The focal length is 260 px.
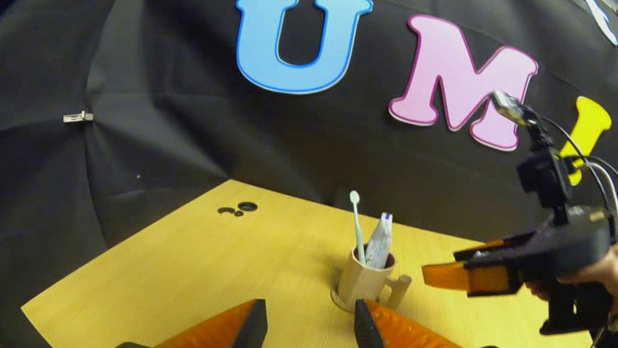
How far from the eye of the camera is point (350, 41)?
1.637 feet

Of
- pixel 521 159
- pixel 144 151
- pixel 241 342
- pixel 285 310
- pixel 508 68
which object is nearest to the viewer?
pixel 241 342

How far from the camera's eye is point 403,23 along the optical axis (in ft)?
1.502

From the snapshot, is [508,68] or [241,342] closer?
[241,342]

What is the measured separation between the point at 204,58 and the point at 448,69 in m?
0.607

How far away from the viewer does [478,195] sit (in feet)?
1.883

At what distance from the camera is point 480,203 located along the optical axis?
0.580 metres

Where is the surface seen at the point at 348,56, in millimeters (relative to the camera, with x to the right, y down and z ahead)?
(85, -301, 514)

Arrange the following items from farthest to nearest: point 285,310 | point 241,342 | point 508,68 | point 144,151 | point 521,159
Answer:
point 144,151, point 521,159, point 508,68, point 285,310, point 241,342

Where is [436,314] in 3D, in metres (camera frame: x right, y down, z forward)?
(0.241, 0.297, 0.368)

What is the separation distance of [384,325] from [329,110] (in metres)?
0.542

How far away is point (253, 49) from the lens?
1.790ft

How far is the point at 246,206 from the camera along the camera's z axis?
0.656 m

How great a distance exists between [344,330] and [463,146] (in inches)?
20.50

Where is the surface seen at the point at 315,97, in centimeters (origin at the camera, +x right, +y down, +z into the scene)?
(1.4, -20.4, 57.4)

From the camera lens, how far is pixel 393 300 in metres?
0.367

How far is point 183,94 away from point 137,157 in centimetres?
25.3

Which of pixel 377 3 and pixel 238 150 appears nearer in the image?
pixel 377 3

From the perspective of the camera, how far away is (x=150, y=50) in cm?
58.2

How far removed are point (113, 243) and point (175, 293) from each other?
20.39 inches

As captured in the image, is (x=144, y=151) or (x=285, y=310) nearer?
(x=285, y=310)

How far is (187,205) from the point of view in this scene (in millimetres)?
594

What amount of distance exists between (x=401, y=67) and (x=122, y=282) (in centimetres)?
72.5
